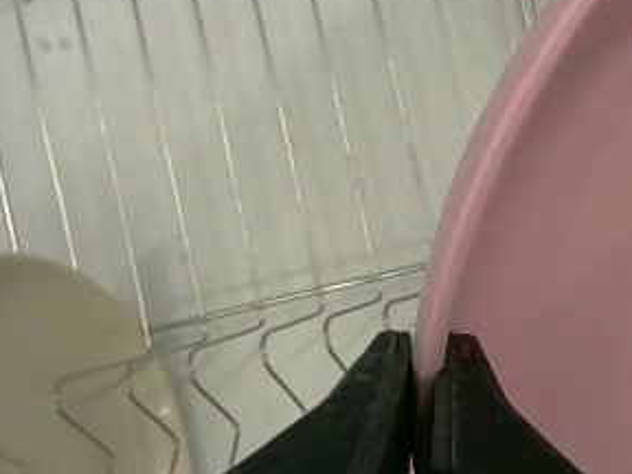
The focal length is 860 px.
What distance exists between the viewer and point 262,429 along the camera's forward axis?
17.54 inches

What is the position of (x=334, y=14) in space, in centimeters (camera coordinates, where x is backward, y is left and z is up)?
(-44.9, -1.1, 11.5)

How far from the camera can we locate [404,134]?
439mm

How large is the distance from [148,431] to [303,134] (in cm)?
16.5

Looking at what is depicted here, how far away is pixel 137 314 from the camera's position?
0.461 metres

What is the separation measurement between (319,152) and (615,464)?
297mm

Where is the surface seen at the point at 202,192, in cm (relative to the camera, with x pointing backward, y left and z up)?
(-45.9, 5.6, 2.3)

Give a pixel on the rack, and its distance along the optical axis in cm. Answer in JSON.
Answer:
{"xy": [192, 9], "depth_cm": 46.4}

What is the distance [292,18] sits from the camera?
45.3cm

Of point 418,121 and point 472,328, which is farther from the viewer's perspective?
point 418,121

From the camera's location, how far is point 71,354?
1.304ft

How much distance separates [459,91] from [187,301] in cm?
17.7

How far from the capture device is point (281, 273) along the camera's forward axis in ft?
1.471

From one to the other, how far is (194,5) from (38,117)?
0.331ft

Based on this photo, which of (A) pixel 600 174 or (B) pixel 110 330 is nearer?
(A) pixel 600 174

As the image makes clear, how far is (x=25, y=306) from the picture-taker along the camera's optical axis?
0.380 m

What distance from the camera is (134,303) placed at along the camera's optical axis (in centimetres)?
46.2
